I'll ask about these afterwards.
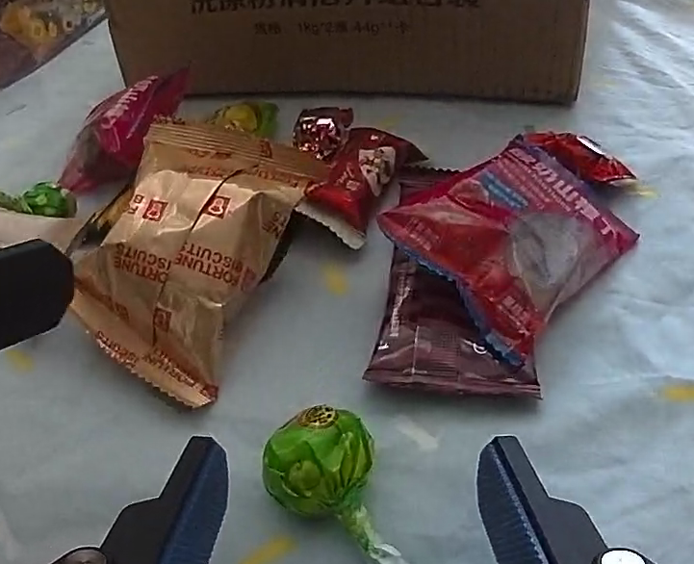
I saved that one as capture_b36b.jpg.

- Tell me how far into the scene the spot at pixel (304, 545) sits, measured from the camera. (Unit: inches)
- Looking through the camera, the spot at pixel (304, 545) is about 5.0 inches away.
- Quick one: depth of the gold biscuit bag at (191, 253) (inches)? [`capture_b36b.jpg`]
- The gold biscuit bag at (191, 253) has a depth from the camera of 6.1 inches.
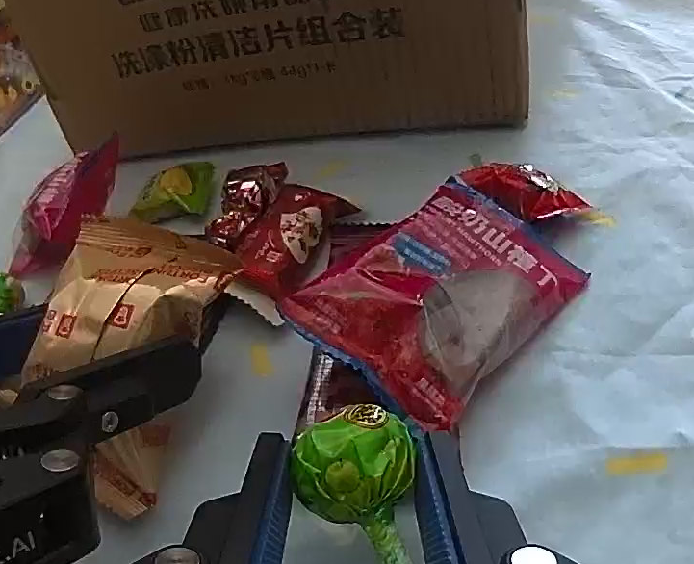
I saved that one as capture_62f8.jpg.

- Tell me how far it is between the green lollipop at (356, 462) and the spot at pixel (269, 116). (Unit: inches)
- The distance from the green lollipop at (356, 462) to the spot at pixel (269, 116) is 7.5 inches.
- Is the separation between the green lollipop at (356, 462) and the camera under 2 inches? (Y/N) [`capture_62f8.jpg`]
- N
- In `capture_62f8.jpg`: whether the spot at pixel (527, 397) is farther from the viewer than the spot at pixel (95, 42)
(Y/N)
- N
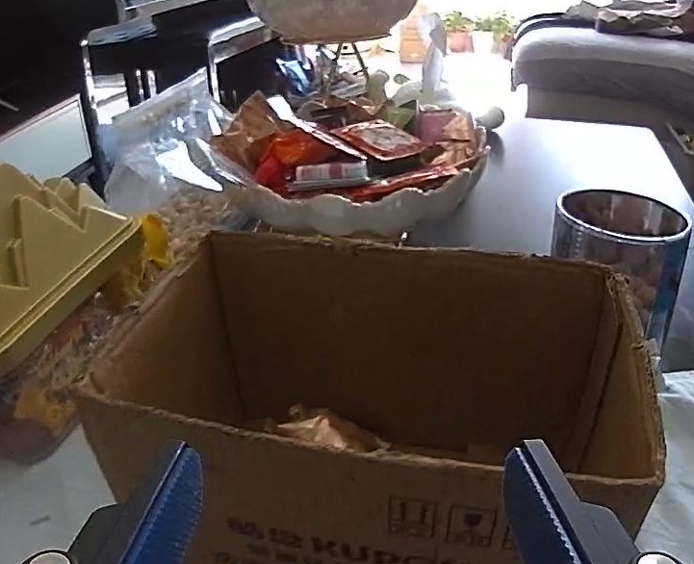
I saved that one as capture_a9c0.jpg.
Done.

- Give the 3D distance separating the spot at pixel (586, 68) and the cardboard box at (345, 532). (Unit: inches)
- Going straight from the spot at pixel (586, 68) to the cardboard box at (345, 532) covers 71.1 inches.
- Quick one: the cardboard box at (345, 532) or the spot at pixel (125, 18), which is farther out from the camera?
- Between the spot at pixel (125, 18) and the cardboard box at (345, 532), the object deeper in the scene is the spot at pixel (125, 18).
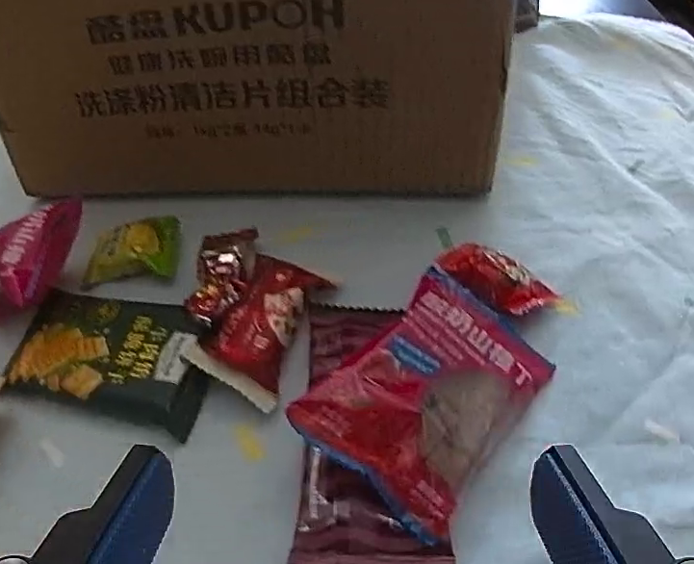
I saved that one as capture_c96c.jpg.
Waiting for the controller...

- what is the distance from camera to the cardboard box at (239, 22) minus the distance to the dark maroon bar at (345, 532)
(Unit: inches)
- The additional distance from the camera to the cardboard box at (239, 22), beyond the dark maroon bar at (345, 532), is 1.9 inches.
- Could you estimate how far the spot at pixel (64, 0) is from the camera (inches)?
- The depth of the spot at pixel (64, 0) is 7.7 inches.
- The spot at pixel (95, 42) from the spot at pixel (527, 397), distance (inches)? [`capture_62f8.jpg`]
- The spot at pixel (527, 397) lies at a distance from the spot at pixel (95, 42) of about 9.1 inches.
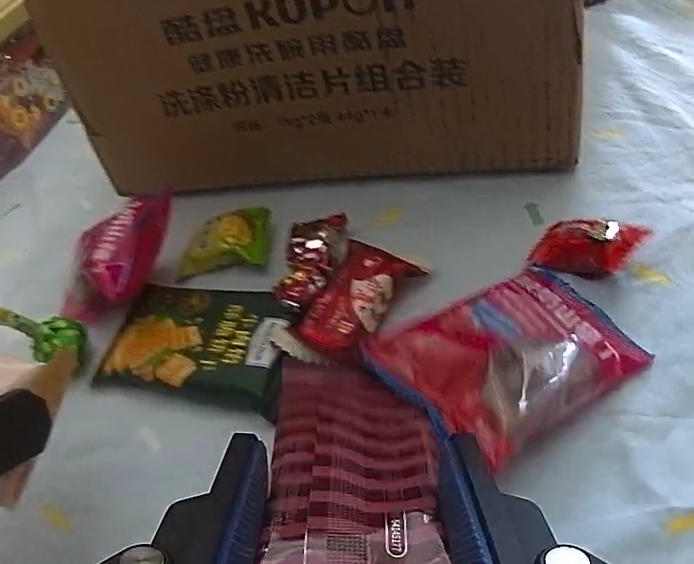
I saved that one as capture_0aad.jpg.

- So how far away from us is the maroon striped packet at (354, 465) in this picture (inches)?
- The maroon striped packet at (354, 465) is at a depth of 4.1 inches.
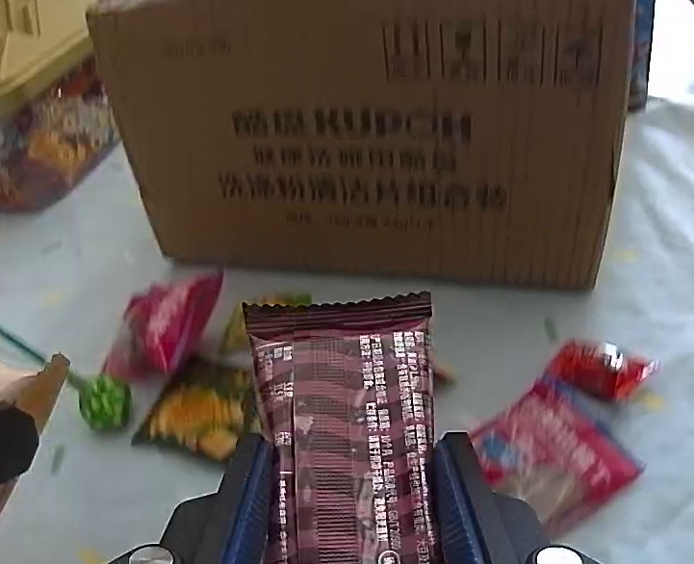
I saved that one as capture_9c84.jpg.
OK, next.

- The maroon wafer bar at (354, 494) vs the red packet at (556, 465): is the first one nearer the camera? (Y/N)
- Y
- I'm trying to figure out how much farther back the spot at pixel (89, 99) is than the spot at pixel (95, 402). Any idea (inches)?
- The spot at pixel (89, 99) is farther from the camera than the spot at pixel (95, 402) by 7.3 inches.
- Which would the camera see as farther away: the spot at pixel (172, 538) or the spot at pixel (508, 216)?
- When the spot at pixel (172, 538) and the spot at pixel (508, 216) are compared by camera distance, the farther is the spot at pixel (508, 216).
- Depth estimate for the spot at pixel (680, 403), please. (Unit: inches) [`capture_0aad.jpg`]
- The range from the camera to the spot at pixel (680, 403) is 6.4 inches.
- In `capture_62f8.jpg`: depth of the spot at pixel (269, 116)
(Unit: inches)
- The distance from the camera to the spot at pixel (269, 116) is 10.2 inches.
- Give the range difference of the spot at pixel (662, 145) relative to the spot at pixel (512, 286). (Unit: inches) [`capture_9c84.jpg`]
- The offset in depth of the spot at pixel (662, 145) relative to the spot at pixel (512, 286) is 3.0 inches.
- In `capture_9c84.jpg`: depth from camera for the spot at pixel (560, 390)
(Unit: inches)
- From the lens, the spot at pixel (560, 390) is about 8.6 inches away.
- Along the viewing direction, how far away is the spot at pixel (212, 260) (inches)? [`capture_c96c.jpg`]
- The camera is separated from the spot at pixel (212, 260) by 8.3 inches.
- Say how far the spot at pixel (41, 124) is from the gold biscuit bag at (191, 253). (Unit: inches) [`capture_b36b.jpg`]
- The distance of the spot at pixel (41, 124) from the gold biscuit bag at (191, 253) is about 8.6 inches.
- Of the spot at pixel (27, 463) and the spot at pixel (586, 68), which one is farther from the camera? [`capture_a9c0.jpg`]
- For the spot at pixel (586, 68) versus the spot at pixel (27, 463), the deeper object is the spot at pixel (586, 68).
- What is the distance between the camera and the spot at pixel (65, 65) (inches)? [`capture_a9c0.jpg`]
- Along the camera's viewing axis, the spot at pixel (65, 65) is 61.6 inches out.
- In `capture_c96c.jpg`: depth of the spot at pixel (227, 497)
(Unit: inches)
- Looking through the camera, the spot at pixel (227, 497) is about 6.7 inches away.
